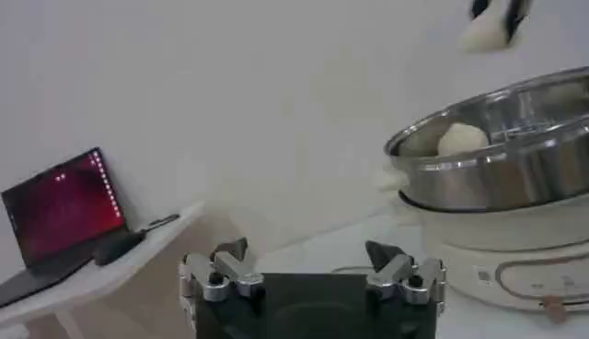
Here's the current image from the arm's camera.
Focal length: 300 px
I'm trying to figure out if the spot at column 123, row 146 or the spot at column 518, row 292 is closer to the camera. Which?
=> The spot at column 518, row 292
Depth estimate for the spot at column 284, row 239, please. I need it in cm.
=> 83.9 cm
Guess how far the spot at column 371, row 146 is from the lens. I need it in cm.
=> 73.8 cm
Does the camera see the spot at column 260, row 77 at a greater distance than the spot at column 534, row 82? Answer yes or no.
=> Yes
